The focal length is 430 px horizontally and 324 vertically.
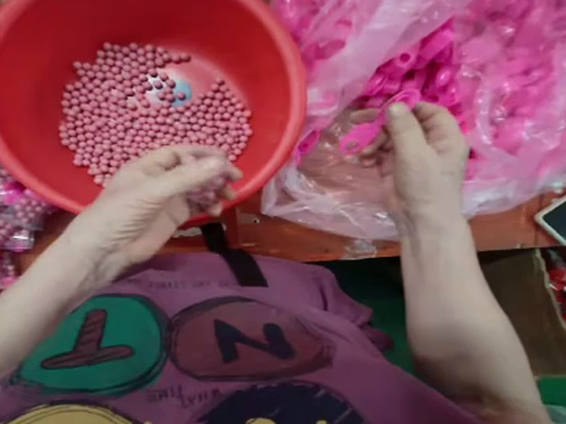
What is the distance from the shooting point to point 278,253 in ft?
1.929

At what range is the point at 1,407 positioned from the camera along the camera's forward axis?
0.148 metres

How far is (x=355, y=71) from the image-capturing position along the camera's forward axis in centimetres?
47.9

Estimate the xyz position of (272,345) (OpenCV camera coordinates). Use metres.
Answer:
(-0.005, 0.101, 0.233)

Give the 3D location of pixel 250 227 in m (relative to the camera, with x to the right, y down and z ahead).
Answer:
(-0.045, 0.029, 0.574)

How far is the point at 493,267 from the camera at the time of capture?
787 millimetres

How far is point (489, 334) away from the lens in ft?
1.105

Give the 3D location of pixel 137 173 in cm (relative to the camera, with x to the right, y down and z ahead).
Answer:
(-10.5, -3.6, 30.7)

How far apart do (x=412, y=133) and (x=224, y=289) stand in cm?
21.6

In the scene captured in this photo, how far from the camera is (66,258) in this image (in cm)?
26.5

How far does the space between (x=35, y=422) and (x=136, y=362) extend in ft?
0.183

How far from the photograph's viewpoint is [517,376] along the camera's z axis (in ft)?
1.074

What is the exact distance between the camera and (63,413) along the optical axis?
0.149 meters

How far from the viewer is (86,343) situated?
19.3 cm
